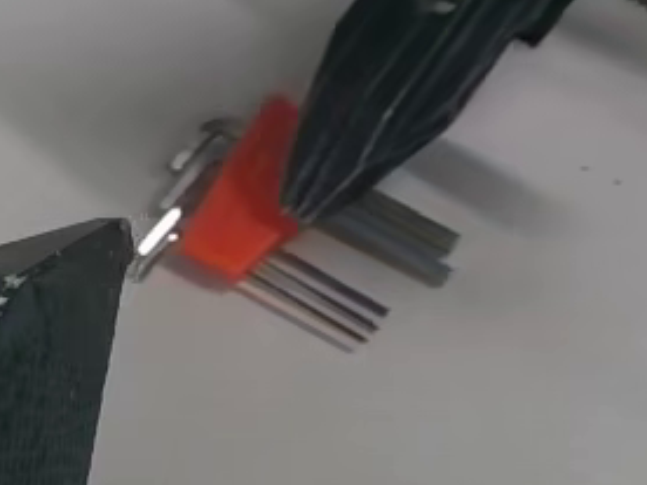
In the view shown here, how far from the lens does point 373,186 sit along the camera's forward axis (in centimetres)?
19.9

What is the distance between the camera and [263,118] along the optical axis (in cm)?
21.3

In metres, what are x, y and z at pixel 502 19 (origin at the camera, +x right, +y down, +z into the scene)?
(0.037, -0.046, 0.188)

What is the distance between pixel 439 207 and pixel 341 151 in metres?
0.031

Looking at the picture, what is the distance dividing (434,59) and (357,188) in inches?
1.24

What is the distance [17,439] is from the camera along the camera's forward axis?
7.3 cm

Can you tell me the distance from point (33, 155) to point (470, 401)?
0.357 ft

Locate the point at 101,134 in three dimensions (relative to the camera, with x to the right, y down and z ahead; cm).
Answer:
(-5.0, -2.5, 21.3)

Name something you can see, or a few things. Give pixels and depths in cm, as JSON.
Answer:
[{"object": "hex key holder", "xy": [228, 219], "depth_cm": 19.9}]

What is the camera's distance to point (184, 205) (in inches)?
7.97

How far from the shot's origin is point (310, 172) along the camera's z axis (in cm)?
19.2

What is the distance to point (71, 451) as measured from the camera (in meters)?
0.084

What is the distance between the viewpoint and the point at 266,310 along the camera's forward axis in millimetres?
190

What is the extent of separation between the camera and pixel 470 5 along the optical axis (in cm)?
18.5
